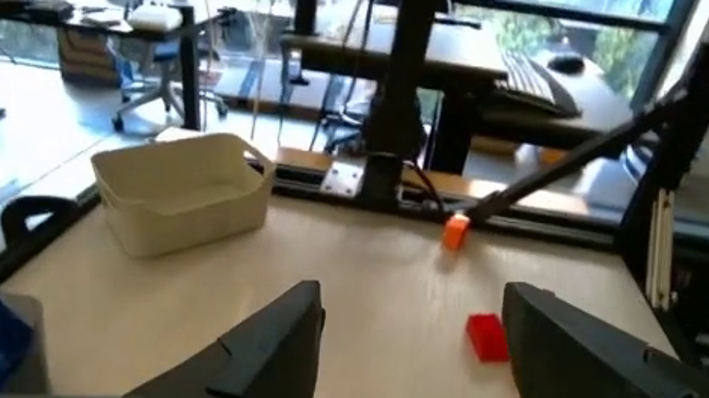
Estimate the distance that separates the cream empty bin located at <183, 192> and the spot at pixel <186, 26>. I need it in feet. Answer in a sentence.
The direct distance between the cream empty bin located at <183, 192> and the spot at pixel <186, 26> works out to 5.1 feet.
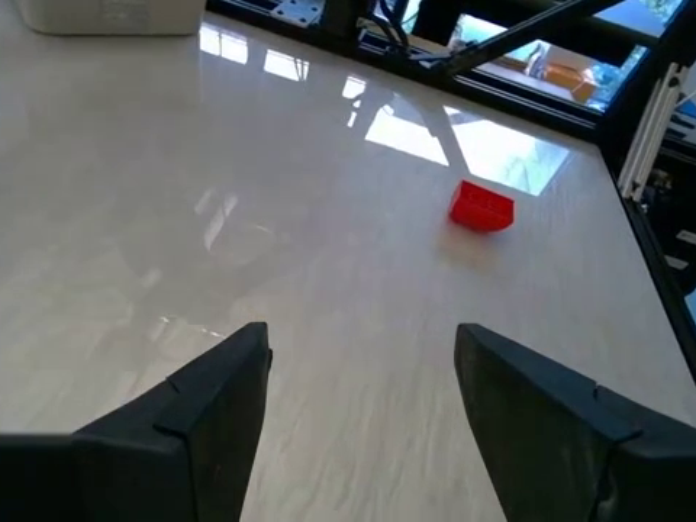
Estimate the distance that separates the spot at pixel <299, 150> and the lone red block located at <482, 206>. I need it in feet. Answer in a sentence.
The direct distance between the spot at pixel <299, 150> and the lone red block located at <482, 206> works out to 0.5 feet.
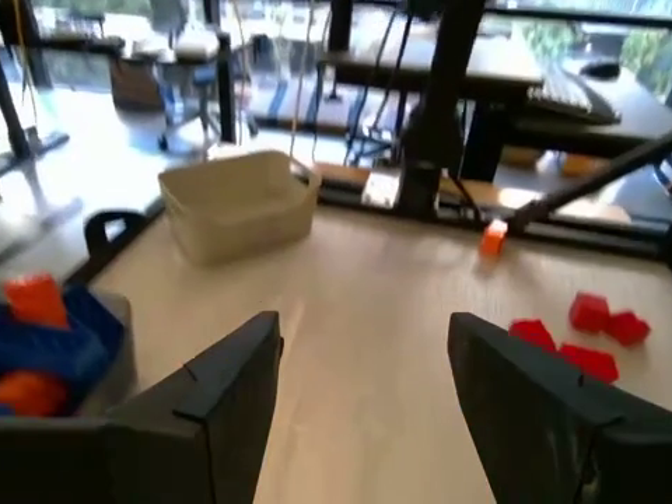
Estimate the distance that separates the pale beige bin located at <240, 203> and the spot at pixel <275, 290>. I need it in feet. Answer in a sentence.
The direct distance between the pale beige bin located at <240, 203> and the spot at pixel <275, 290> works out to 0.7 feet.
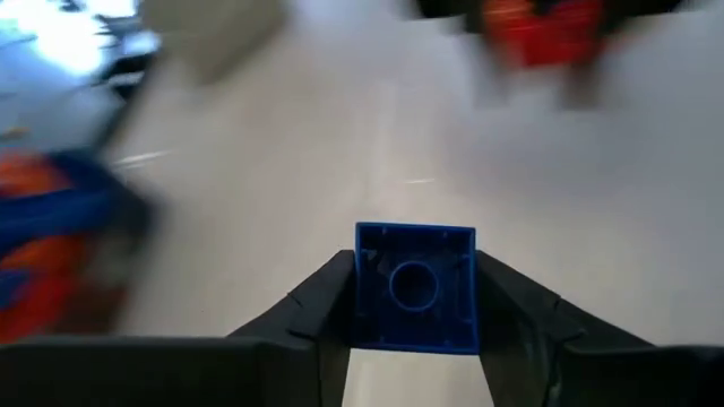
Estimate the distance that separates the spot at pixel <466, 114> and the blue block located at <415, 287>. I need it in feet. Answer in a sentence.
The direct distance between the spot at pixel <466, 114> and the blue block located at <415, 287> works out to 0.9 feet.
